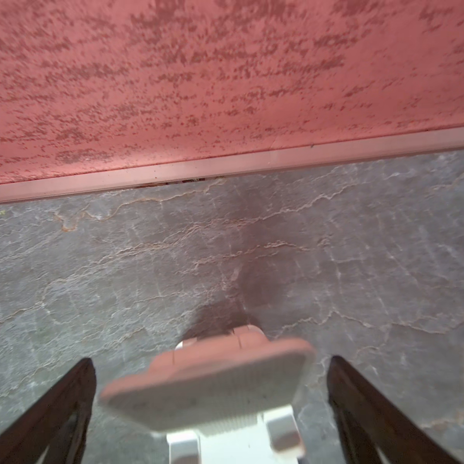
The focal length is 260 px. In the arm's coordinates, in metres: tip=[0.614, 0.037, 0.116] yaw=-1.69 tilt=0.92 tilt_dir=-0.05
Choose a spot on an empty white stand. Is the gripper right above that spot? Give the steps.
Empty white stand: at (214, 386)
Spot straight below the gripper: (208, 376)
Offset right in the picture ≈ 0.003 m
Offset up in the picture ≈ -0.003 m
Picture right, in the arm's axes = (cos(yaw), sin(yaw)) = (cos(-1.69), sin(-1.69)) = (-0.119, -0.993)
Picture up, in the arm's axes = (-sin(yaw), cos(yaw)) = (0.993, -0.119)
Move = offset right × picture right + offset up × picture up = 0.003 × (-0.119, -0.993) + (-0.003) × (0.993, -0.119) = (-0.003, -0.003) m
Goal = tip + move = (0.614, 0.037) + (-0.003, -0.003) = (0.611, 0.034) m
Length of the move = √((-0.003)² + (-0.003)²) = 0.004 m
Lined up (within 0.02 m)? 0.004 < 0.02, so yes
